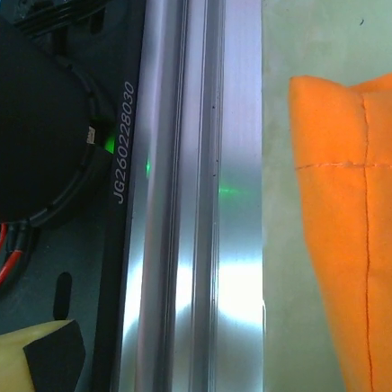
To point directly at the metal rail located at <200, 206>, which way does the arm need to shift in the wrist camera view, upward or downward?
Shift up.
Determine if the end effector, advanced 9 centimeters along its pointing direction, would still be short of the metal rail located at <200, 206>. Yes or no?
no
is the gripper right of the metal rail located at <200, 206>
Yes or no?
yes
